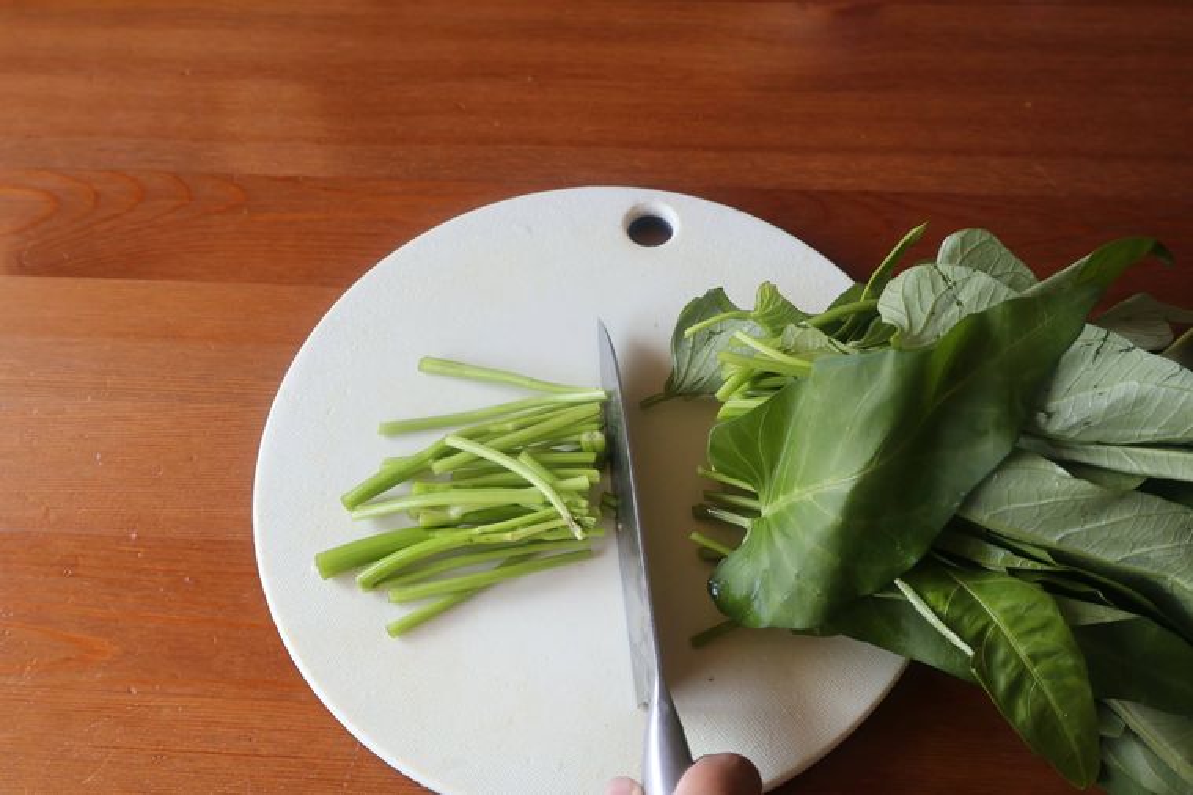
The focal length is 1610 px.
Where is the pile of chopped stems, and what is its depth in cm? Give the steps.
Location: (478, 495)
Edge pixels: (324, 577), (604, 398)
Size in the image = sqrt((604 - 324)**2 + (577 - 398)**2) = 332 px
Actual size ~ 13.1 cm
Depth = focal length * actual size / size in the image = 1610 * 13.1 / 332 = 63.5 cm
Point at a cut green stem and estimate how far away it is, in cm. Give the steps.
Location: (491, 412)
Edge pixels: (379, 429), (604, 393)
Size in the image = sqrt((604 - 379)**2 + (429 - 393)**2) = 228 px
Actual size ~ 9.3 cm
Depth = focal length * actual size / size in the image = 1610 * 9.3 / 228 = 65.7 cm
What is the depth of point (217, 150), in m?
0.759
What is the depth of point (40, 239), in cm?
72.7
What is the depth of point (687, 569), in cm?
63.1
